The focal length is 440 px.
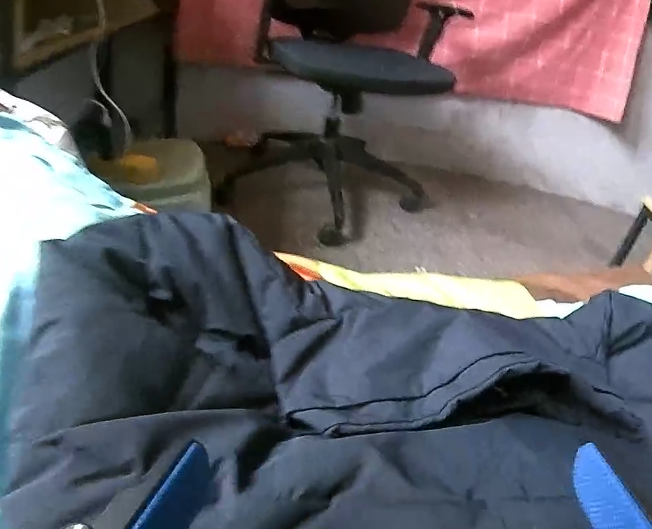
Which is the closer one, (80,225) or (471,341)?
(471,341)

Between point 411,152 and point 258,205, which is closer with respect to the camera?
point 258,205

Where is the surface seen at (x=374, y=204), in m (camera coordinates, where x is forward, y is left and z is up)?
(1.447, -0.157, 0.201)

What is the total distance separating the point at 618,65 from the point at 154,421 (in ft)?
6.55

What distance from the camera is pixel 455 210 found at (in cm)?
151.6

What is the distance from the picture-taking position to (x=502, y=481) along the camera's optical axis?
151 mm

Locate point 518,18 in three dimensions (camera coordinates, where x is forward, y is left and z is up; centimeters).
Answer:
(136.0, -67.8, 96.4)

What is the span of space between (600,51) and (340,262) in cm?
143.3

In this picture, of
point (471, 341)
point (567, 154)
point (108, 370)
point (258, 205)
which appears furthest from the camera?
point (567, 154)

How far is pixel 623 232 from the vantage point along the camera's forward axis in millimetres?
1682

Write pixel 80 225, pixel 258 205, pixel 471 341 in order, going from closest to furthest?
pixel 471 341
pixel 80 225
pixel 258 205

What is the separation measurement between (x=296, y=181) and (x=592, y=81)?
1308mm

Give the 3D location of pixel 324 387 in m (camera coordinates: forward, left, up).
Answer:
(0.220, 0.001, -0.063)

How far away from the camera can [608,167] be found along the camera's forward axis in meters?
1.73

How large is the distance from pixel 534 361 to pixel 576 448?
5.0 cm

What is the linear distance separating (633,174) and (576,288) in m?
1.84

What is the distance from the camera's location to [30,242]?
24.0 centimetres

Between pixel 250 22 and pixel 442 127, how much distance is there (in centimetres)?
85.3

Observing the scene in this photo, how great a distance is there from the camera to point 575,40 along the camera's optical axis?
1404 millimetres

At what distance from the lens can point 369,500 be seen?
0.15 metres

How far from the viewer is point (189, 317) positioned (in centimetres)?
23.7

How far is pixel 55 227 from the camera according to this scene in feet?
0.84

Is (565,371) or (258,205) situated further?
(258,205)
